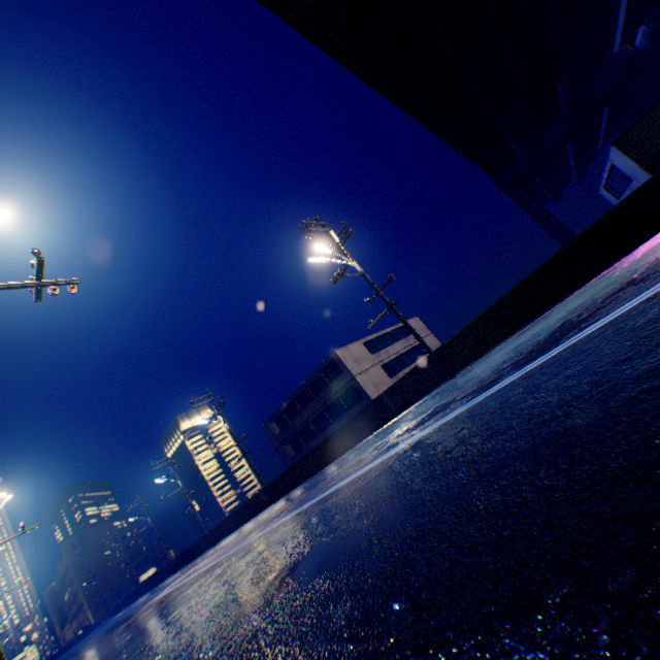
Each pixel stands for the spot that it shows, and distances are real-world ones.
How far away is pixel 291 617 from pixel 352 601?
3.00 ft

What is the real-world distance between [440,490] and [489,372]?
546 cm

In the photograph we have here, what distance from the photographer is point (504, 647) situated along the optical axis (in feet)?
4.07

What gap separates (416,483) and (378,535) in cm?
92

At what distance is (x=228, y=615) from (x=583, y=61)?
4074cm

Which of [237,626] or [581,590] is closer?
[581,590]

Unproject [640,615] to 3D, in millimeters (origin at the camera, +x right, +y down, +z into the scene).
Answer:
(961, 881, 1020)

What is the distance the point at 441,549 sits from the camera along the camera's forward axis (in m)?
2.18

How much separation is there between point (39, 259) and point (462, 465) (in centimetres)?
699

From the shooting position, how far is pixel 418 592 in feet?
6.33

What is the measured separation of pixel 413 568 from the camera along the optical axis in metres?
2.21

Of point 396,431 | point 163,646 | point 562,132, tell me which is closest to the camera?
point 163,646

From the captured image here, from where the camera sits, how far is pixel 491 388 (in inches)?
234

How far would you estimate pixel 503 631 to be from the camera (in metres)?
1.30

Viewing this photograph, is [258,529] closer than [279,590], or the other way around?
[279,590]

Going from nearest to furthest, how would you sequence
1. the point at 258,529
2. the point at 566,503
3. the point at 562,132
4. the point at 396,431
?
1. the point at 566,503
2. the point at 396,431
3. the point at 258,529
4. the point at 562,132

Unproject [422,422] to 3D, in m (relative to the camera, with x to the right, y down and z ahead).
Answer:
(2.29, 2.29, 8.20)

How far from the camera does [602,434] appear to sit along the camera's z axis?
6.80 ft

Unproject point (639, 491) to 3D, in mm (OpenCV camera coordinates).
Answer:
(1371, 714, 1460)

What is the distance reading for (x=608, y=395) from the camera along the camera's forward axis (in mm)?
2496

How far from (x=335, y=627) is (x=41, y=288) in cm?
682

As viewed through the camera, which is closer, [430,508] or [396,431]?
[430,508]

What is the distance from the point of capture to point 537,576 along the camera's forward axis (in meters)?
1.43
